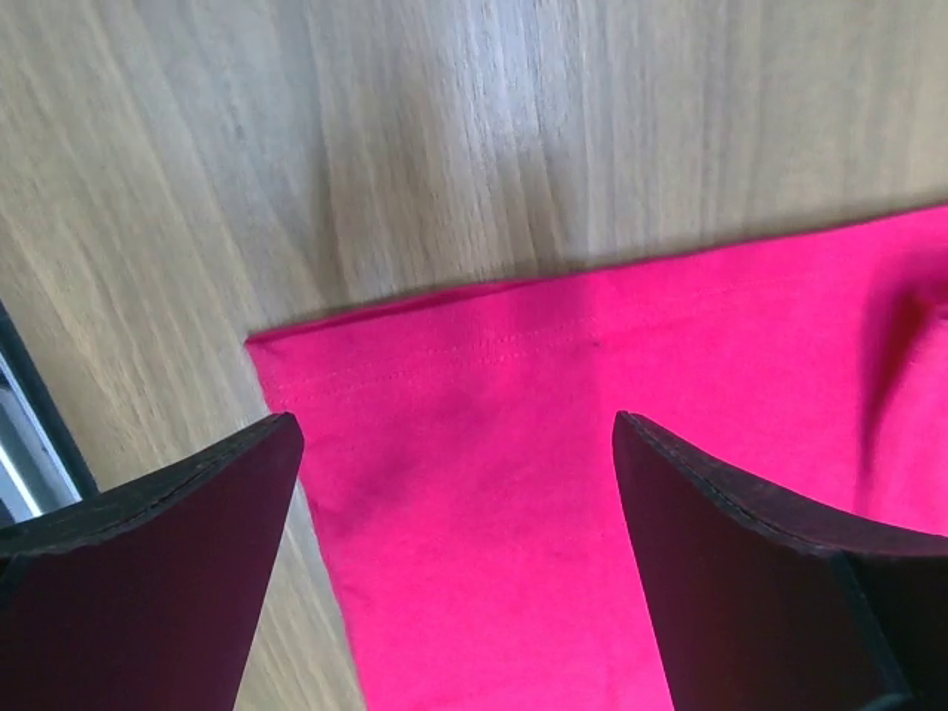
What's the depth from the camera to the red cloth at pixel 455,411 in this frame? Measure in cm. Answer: Approx. 19.8cm
